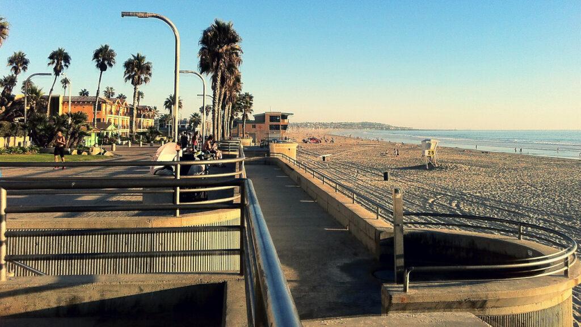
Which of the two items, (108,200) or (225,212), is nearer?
(225,212)

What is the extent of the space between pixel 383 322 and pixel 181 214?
4267 mm

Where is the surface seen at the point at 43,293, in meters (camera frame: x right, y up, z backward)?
(-1.73, -0.91, -3.04)

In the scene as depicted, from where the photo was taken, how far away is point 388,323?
4.47m

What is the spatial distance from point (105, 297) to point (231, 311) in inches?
44.2

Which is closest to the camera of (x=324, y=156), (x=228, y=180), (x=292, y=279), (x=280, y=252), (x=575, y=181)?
(x=228, y=180)

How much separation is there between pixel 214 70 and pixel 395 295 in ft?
115

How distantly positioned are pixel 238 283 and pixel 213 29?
36.8 m

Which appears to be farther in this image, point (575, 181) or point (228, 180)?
point (575, 181)

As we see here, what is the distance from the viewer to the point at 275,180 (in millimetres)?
20203

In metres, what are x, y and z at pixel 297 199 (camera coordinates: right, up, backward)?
(0.24, -1.23, -14.80)

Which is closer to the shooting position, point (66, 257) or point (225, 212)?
point (66, 257)

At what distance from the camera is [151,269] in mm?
6141

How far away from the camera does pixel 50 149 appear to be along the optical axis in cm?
3102

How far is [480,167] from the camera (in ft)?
150

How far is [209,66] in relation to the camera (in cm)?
3903

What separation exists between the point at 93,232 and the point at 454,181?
110ft

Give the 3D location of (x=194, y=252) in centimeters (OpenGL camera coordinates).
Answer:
(-73, -67, -330)

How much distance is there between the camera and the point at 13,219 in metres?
6.47

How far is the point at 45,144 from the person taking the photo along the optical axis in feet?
106

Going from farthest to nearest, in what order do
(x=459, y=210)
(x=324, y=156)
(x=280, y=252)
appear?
(x=324, y=156), (x=459, y=210), (x=280, y=252)

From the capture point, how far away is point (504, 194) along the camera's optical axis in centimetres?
2728

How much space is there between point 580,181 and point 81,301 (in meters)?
40.0
